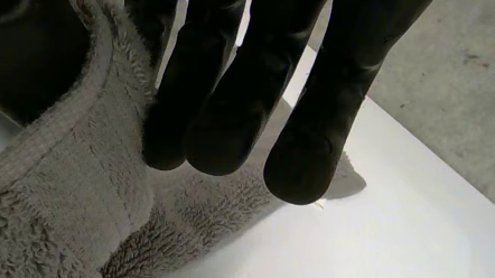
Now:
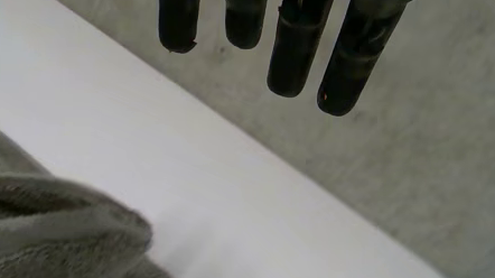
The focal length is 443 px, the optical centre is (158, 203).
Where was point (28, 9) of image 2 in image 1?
out of view
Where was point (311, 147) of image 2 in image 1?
[409, 90]
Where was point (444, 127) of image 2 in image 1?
out of view
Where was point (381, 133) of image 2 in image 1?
[492, 80]
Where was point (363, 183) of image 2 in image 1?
[460, 132]
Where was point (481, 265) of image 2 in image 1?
out of view
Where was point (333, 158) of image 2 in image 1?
[431, 104]
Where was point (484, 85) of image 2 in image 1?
out of view
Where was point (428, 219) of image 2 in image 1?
out of view
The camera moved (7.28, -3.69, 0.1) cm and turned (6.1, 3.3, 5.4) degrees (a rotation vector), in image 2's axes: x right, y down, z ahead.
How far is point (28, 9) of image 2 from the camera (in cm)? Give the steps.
Same point in image 1: out of view, so can't triangulate
Estimated depth ≈ 62.6 cm
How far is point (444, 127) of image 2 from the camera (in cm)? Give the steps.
Same point in image 1: out of view, so can't triangulate
Estimated depth ≈ 52.7 cm
